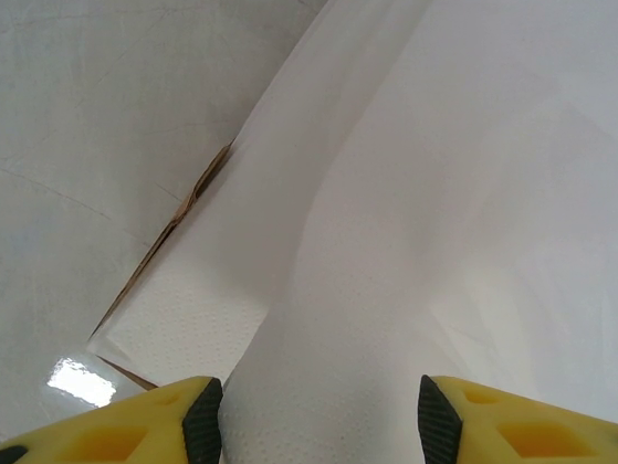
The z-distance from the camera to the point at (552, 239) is 4.6 inches.
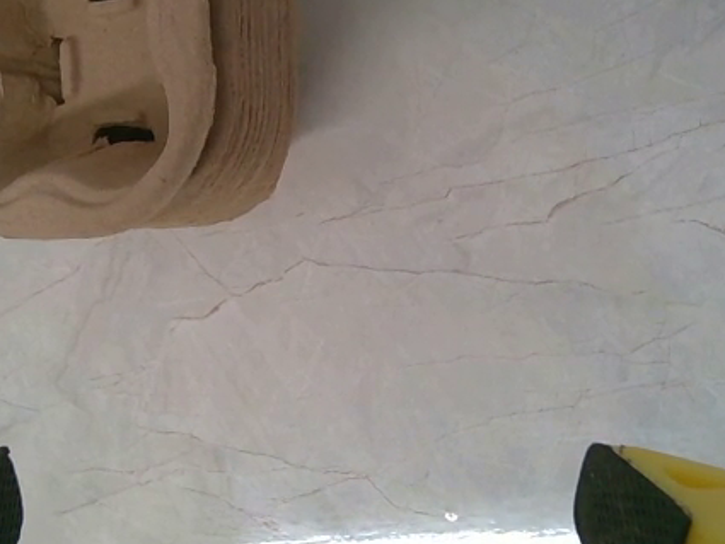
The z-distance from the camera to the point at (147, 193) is 6.4 inches.
